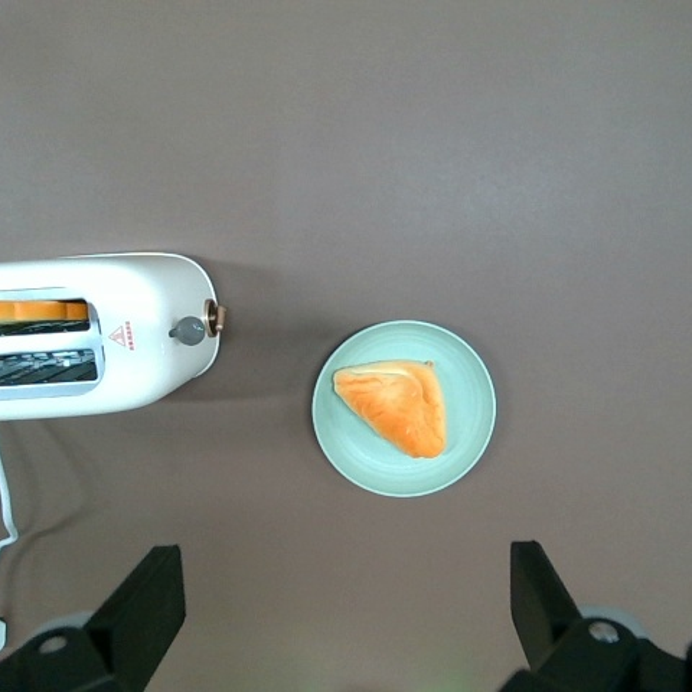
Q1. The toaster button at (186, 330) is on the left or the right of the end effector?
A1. Left

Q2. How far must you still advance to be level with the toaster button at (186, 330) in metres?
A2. Approximately 0.31 m

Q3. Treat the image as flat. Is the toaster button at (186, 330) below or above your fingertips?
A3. Above

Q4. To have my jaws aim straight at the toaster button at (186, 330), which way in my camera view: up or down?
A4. Up

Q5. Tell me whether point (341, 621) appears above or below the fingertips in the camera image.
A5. Below

